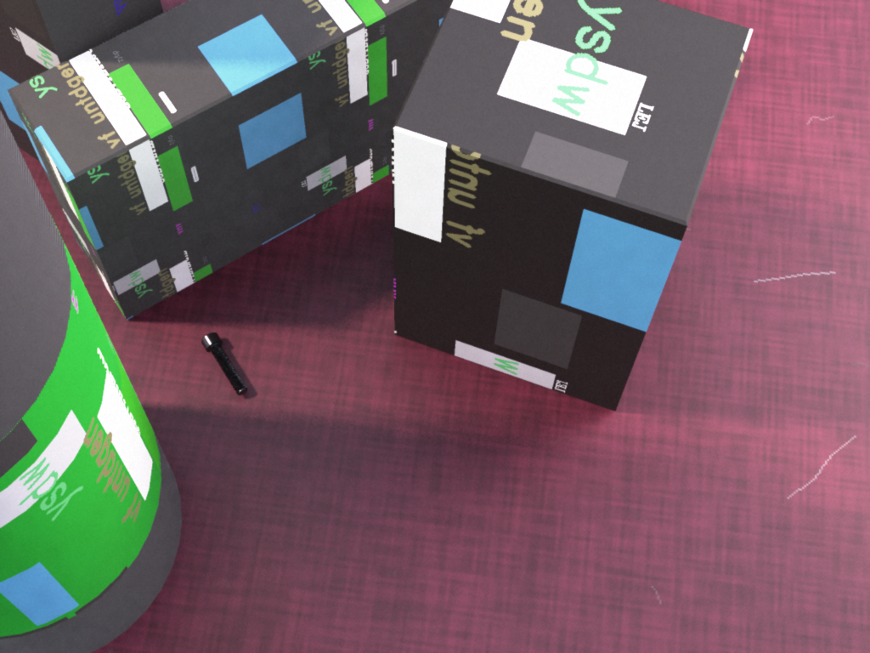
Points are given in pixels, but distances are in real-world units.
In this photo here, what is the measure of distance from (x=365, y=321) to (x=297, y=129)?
72 millimetres

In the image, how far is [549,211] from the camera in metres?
0.345

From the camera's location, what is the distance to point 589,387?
0.430 m

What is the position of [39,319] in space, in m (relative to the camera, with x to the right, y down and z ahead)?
(-0.078, -0.001, 0.260)

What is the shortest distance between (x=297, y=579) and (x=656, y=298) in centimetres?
14.4

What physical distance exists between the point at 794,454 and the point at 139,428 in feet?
0.701

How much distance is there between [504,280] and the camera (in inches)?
15.24

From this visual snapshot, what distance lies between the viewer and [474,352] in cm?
43.9

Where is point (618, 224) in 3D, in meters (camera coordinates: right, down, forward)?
(0.047, -0.026, 0.338)

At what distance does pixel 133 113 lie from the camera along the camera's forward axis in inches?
14.92

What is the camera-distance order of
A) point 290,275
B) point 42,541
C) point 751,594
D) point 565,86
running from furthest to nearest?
point 290,275
point 751,594
point 565,86
point 42,541

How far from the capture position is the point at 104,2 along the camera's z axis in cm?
38.9

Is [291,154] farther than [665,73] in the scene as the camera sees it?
Yes

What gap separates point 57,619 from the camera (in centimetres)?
36.2

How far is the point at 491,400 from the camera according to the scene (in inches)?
17.35

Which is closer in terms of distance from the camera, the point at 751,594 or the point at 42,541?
the point at 42,541

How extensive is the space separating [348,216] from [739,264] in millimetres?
139

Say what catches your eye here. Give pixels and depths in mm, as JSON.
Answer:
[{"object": "box", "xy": [553, 180], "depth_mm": 332}]
